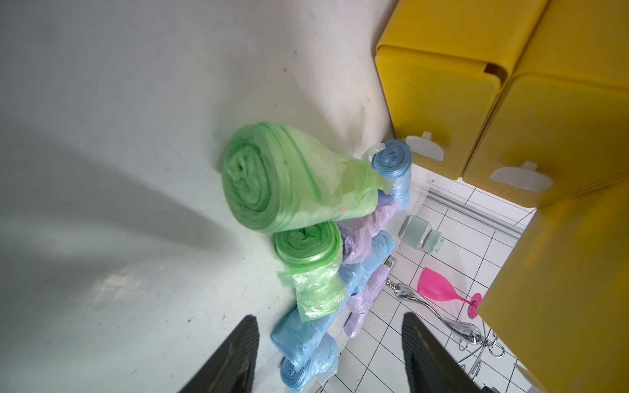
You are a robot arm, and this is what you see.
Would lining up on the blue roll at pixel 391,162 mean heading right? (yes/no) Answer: yes
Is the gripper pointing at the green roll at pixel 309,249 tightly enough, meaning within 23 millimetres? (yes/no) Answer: yes
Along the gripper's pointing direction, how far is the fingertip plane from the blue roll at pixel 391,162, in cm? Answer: Close to 14.2 centimetres.
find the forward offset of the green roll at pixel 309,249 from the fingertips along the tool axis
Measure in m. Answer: About 0.038 metres along the axis.
